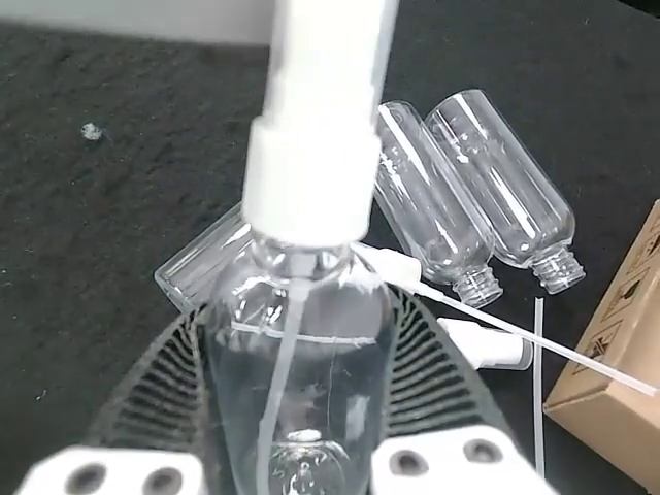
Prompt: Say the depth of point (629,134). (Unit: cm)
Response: 29cm

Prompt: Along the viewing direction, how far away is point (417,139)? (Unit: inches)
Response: 10in

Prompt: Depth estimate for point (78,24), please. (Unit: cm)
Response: 33cm

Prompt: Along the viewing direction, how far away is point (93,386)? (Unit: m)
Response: 0.21m

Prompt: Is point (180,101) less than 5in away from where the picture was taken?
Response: No

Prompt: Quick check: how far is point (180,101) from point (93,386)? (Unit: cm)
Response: 18cm

